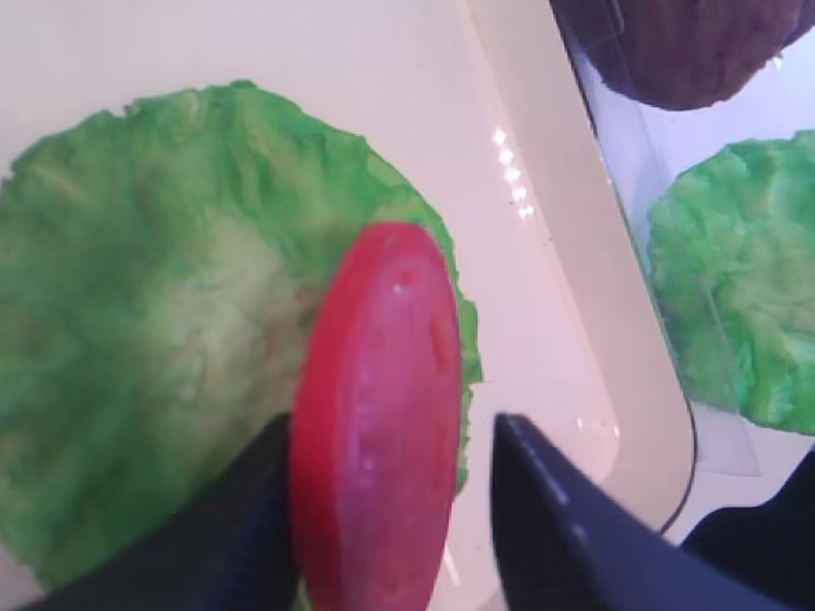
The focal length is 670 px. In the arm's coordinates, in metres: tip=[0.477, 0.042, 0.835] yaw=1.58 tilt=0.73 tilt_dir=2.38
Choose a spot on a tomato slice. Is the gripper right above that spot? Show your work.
Tomato slice: pixel (376, 523)
Spot straight below the gripper: (403, 439)
Error right in the picture ≈ -0.012 m
Error up in the picture ≈ -0.011 m
Picture right, in the arm's axes = (cos(yaw), sin(yaw)) = (cos(1.58), sin(1.58)) = (-0.009, 1.000)
Picture up, in the arm's axes = (-sin(yaw), cos(yaw)) = (-1.000, -0.009)
Move = error right · picture right + error up · picture up = -0.012 · (-0.009, 1.000) + (-0.011) · (-1.000, -0.009) = (0.011, -0.012) m
Goal = tip + move = (0.477, 0.042) + (0.011, -0.012) = (0.488, 0.030) m
Distance to move = √(0.011² + (-0.012)²) = 0.016 m
Lined up (within 0.02 m)? 0.016 < 0.02, so yes
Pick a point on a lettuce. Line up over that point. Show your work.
Lettuce: pixel (134, 358)
Spot straight below the gripper: (403, 439)
Error right in the picture ≈ -0.040 m
Error up in the picture ≈ 0.015 m
Picture right, in the arm's axes = (cos(yaw), sin(yaw)) = (cos(1.58), sin(1.58)) = (-0.009, 1.000)
Picture up, in the arm's axes = (-sin(yaw), cos(yaw)) = (-1.000, -0.009)
Move = error right · picture right + error up · picture up = -0.040 · (-0.009, 1.000) + 0.015 · (-1.000, -0.009) = (-0.015, -0.040) m
Goal = tip + move = (0.477, 0.042) + (-0.015, -0.040) = (0.462, 0.002) m
Distance to move = √((-0.015)² + (-0.040)²) = 0.043 m
Lined up to begin with (within 0.02 m)? 0.043 ≥ 0.02, so no
